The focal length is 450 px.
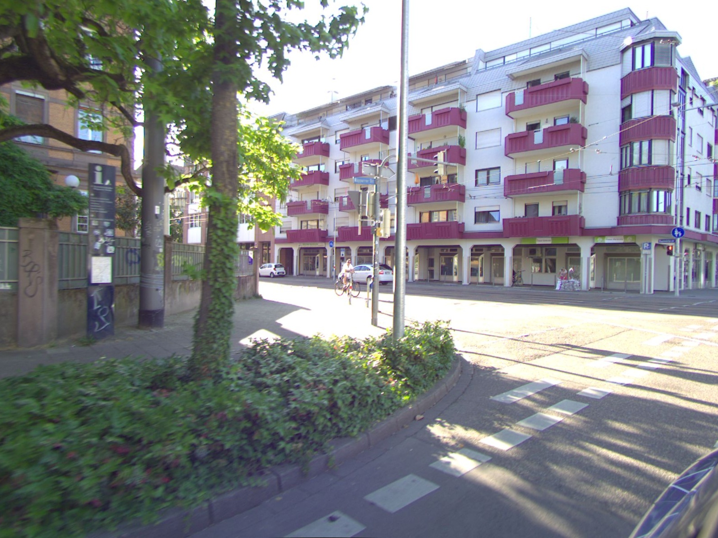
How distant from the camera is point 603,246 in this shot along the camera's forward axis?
32.8 metres

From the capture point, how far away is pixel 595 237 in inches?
1160

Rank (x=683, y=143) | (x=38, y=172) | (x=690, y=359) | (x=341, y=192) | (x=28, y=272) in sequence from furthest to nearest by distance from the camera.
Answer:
(x=341, y=192)
(x=683, y=143)
(x=38, y=172)
(x=690, y=359)
(x=28, y=272)

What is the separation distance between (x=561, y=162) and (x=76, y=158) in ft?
97.3

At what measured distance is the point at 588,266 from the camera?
97.6ft

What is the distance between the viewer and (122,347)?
271 inches

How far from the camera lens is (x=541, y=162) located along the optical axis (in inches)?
1244

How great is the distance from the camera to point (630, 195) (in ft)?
92.5

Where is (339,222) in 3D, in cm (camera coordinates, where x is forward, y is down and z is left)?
(4344, -436, 202)

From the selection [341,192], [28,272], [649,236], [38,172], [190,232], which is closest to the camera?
[28,272]

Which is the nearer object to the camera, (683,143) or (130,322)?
(130,322)

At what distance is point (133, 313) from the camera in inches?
351

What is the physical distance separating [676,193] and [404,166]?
3095 centimetres

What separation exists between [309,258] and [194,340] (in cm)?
4367

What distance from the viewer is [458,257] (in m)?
39.6

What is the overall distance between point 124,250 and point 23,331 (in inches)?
109

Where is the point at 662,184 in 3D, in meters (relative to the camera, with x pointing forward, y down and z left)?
(26.86, -4.68, -17.33)

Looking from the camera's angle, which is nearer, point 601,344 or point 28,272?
point 28,272

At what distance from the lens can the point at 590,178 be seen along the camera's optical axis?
29.6 meters

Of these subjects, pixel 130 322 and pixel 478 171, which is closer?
pixel 130 322

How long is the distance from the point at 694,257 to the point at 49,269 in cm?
3988

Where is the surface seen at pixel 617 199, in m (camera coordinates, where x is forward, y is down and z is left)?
(28.69, -4.16, -15.86)

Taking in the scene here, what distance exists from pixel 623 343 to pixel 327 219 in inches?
1445
